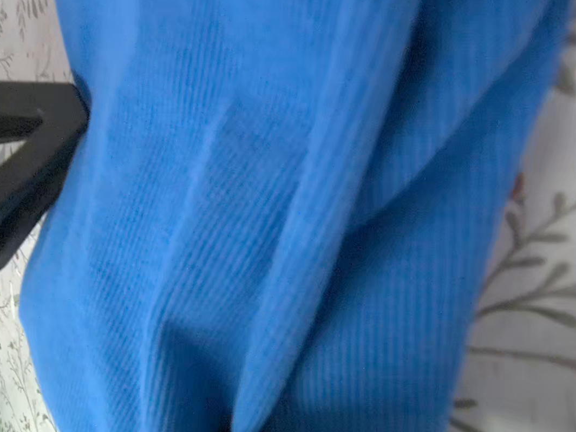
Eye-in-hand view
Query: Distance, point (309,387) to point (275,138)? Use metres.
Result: Around 0.053 m, point to point.
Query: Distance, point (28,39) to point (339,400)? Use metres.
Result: Around 0.270 m, point to point.
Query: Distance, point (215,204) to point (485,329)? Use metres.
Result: Around 0.062 m, point to point.
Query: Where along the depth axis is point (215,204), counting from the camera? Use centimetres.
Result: Depth: 7.9 cm.
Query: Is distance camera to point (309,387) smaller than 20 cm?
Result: Yep
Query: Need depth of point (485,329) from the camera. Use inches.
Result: The depth is 3.1 in.
